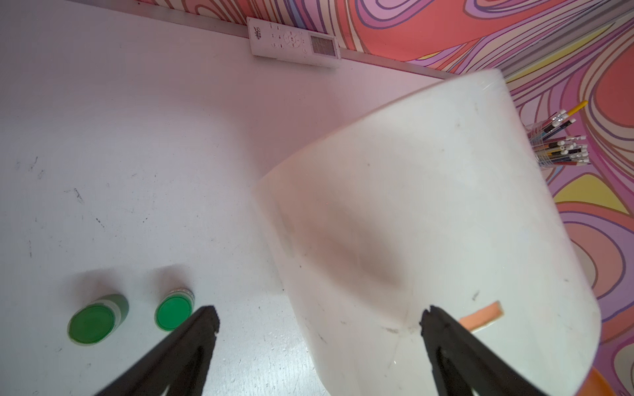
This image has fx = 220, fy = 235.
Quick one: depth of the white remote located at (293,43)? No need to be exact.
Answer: 35 centimetres
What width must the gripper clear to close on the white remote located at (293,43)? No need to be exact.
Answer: 6 centimetres
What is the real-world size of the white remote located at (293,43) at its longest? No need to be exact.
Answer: 15 centimetres
